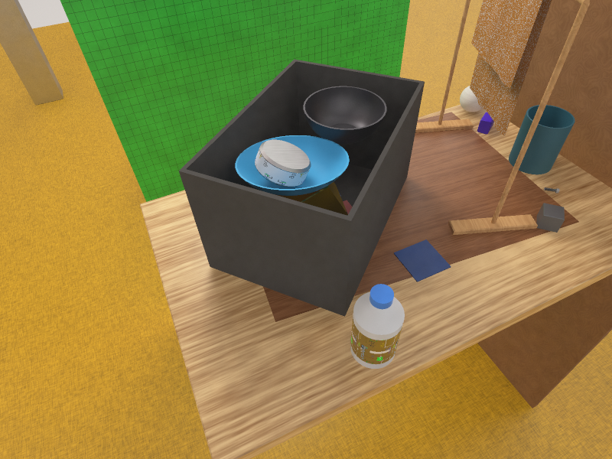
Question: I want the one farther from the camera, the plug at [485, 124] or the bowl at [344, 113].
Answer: the plug

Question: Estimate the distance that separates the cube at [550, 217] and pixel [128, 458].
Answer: 1.470 m

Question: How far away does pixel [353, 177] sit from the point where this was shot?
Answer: 0.900 m

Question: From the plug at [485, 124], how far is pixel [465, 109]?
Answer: 0.095 m

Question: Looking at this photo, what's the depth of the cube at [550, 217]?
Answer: 0.757 m

